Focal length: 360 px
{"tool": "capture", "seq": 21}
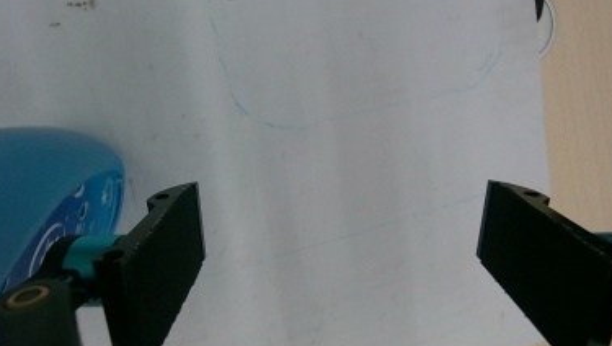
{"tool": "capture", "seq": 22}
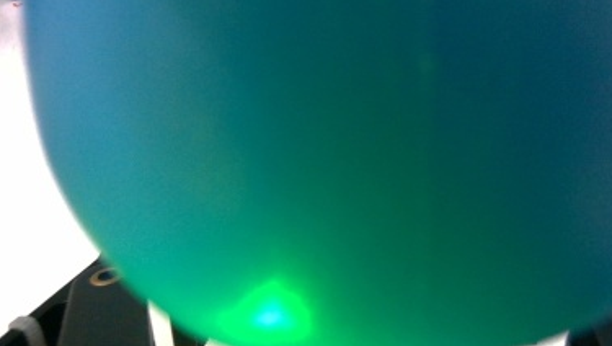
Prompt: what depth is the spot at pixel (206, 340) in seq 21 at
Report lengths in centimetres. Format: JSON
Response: {"value_cm": 20.8}

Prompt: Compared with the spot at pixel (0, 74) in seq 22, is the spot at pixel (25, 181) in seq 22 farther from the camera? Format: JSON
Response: {"value": false}

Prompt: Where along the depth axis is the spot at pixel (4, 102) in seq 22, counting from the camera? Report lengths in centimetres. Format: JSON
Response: {"value_cm": 25.8}

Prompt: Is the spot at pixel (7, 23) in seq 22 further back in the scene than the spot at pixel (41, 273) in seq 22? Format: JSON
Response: {"value": true}

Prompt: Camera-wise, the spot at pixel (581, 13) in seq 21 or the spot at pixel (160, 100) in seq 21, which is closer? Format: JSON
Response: {"value": "spot at pixel (160, 100) in seq 21"}

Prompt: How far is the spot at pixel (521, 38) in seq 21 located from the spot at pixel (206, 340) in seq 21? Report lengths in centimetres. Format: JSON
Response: {"value_cm": 27.3}

